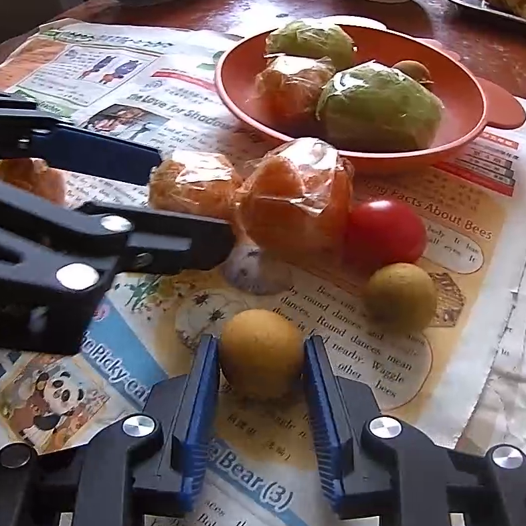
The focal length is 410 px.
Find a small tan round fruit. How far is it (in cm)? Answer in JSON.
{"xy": [259, 342], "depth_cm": 11.2}
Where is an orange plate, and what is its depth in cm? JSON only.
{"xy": [474, 104], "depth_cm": 17.9}
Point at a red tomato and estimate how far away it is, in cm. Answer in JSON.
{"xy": [385, 231], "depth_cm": 13.2}
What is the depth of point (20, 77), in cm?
33.6
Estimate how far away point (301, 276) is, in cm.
15.1
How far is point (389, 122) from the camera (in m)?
0.158
